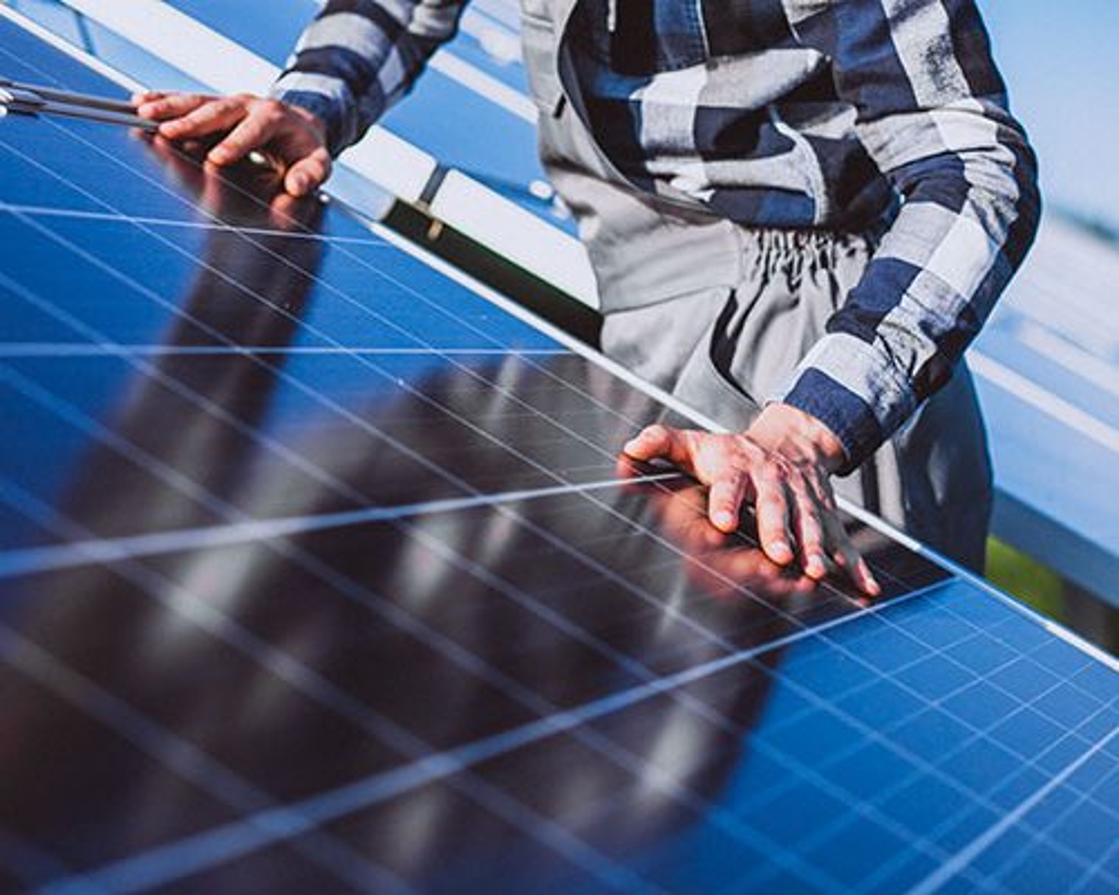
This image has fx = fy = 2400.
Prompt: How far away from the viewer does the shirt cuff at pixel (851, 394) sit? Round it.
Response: about 1.7 metres

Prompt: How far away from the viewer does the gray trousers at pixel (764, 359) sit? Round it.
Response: about 2.0 metres

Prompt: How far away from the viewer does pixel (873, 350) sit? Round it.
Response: about 1.7 metres

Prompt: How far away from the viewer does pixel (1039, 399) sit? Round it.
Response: about 2.5 metres

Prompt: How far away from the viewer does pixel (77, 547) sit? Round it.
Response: about 1.1 metres

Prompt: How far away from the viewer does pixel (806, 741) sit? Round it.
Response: about 1.2 metres

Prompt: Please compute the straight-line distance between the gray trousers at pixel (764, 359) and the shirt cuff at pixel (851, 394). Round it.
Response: about 0.3 metres

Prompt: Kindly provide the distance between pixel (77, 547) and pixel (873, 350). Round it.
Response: about 0.8 metres

